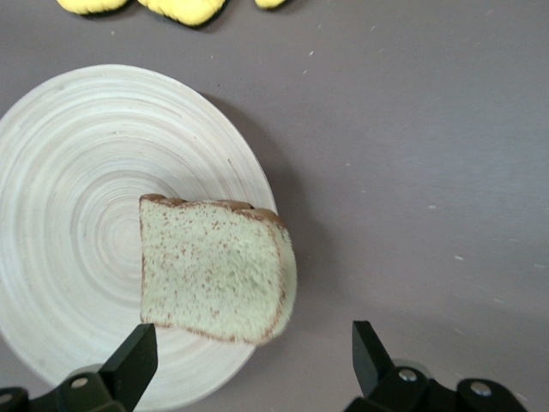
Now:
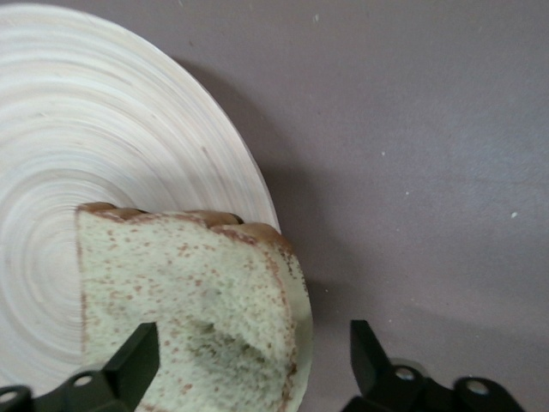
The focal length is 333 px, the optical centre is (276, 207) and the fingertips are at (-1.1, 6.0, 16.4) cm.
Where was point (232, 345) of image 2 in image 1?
[246, 283]
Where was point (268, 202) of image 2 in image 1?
[270, 195]
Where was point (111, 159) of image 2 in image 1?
[162, 164]
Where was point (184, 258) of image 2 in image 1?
[216, 230]
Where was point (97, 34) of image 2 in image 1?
[161, 84]
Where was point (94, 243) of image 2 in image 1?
[153, 221]
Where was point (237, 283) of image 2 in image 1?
[250, 245]
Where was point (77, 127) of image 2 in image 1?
[140, 142]
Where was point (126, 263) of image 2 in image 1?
[175, 234]
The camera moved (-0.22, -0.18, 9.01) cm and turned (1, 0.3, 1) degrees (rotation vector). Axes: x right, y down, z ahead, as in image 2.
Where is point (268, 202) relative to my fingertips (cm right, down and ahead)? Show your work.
Same point in image 1: (270, 195)
Lens distortion: small
Corrected for the turn = (270, 195) rotated by (-1, -0.3, -1) degrees = (268, 201)
Parallax in y = 201 - 202 = -1 px, too small to triangulate
Depth ≈ 16.2 cm
Right of the camera = (x - centre x) × depth / focal length = (268 - 276) × 16.2 / 333 = -0.4 cm
Down from the camera = (y - centre y) × depth / focal length = (202 - 207) × 16.2 / 333 = -0.2 cm
Offset = (right, down, depth) - fingertips = (-0.4, -0.2, 16.2) - (-1.1, 6.0, 16.4) = (0.7, -6.2, -0.2) cm
Between the fingers? no
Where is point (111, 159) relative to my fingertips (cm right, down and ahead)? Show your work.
Same point in image 1: (162, 164)
Lens distortion: small
Corrected for the turn = (162, 164) rotated by (-1, -0.3, -1) degrees = (160, 172)
Parallax in x = 160 - 111 = 49 px
Pixels from centre = 160 - 276 = -116 px
Depth = (focal length × move right - pixels from centre × move ahead) / parallax = (333 × (-0.22) - (-116) × 9.01) / 49 = (-73.26 - (-1045.16)) / 49 = 971.9 / 49 = 19.8 cm
Right of the camera = (x - centre x) × depth / focal length = (111 - 276) × 19.8 / 333 = -9.8 cm
Down from the camera = (y - centre y) × depth / focal length = (159 - 207) × 19.8 / 333 = -2.9 cm
Offset = (right, down, depth) - fingertips = (-9.8, -2.9, 19.8) - (-1.1, 6.0, 16.4) = (-8.7, -8.9, 3.4) cm
Between the fingers? no
